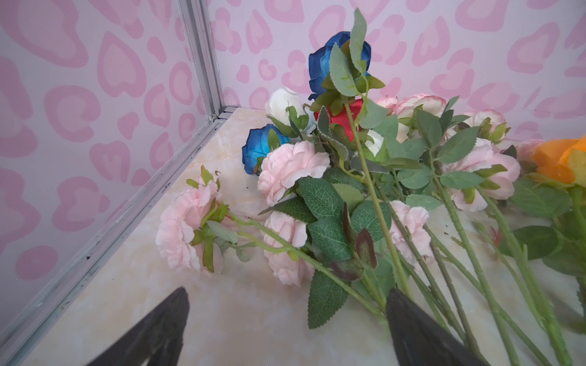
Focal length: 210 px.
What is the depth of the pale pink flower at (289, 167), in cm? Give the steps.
True span ≈ 6.2 cm
Edges: (257, 187), (315, 152)
Span in the image = √((315 − 257)² + (187 − 152)²) = 68 px
Distance = focal length × true span / span in the image = 210 × 6.2 / 68 = 19.1 cm
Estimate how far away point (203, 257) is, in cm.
18.0
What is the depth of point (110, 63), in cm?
26.6
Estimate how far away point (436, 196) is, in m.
0.23
